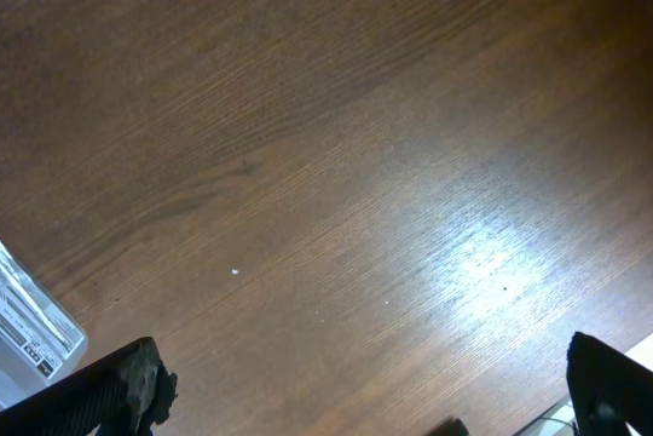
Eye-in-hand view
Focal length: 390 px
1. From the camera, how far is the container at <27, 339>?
9.5 inches
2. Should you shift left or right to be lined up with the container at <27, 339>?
left
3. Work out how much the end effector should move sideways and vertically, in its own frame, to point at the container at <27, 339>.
7.9 inches to the left, 3.9 inches down
